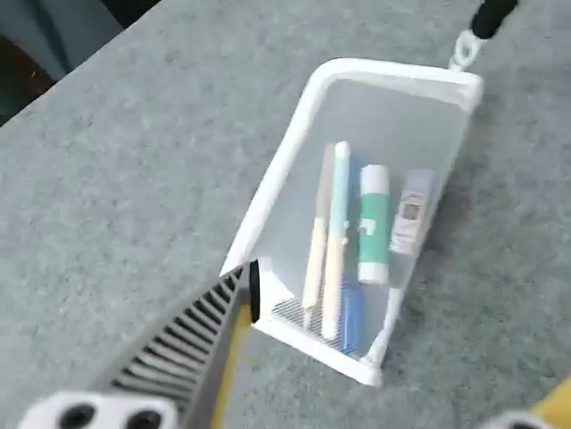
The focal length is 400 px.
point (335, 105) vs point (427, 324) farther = point (335, 105)
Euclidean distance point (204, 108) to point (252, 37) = 8 cm
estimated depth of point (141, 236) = 33 cm
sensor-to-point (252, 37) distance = 38 cm
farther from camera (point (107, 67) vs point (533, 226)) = point (107, 67)
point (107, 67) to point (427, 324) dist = 37 cm
